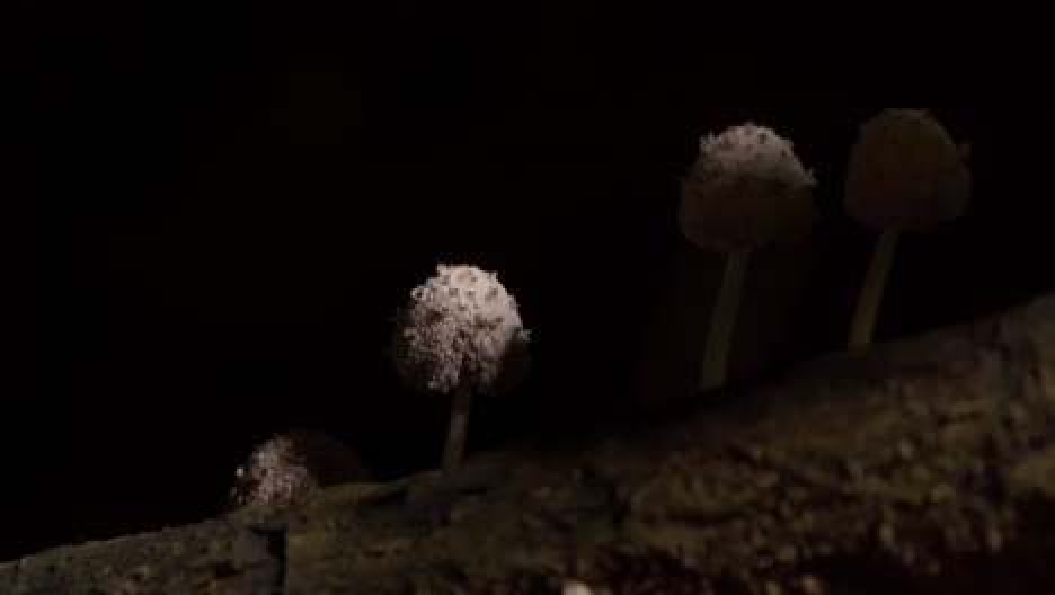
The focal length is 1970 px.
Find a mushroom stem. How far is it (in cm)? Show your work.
Location: (724, 321)
Edge pixels: (708, 388), (740, 251)
Apparent size = √((740 - 708)² + (388 - 251)²) = 141 px
True size ≈ 1.1 cm
Distance from the camera = focal length · true size / apparent size = 1970 · 1.1 / 141 = 15.4 cm
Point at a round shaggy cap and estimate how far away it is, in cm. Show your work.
Location: (294, 467)
Edge pixels: (231, 490), (355, 454)
Apparent size = √((355 - 231)² + (490 - 454)²) = 129 px
True size ≈ 1.1 cm
Distance from the camera = focal length · true size / apparent size = 1970 · 1.1 / 129 = 16.8 cm
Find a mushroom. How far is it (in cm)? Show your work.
Location: (742, 217)
Edge pixels: (706, 388), (760, 127)
Apparent size = √((760 - 706)² + (388 - 127)²) = 267 px
True size ≈ 2.0 cm
Distance from the camera = focal length · true size / apparent size = 1970 · 2.0 / 267 = 14.8 cm
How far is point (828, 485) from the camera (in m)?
0.130
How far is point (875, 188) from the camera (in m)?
0.147
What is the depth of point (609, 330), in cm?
22.8
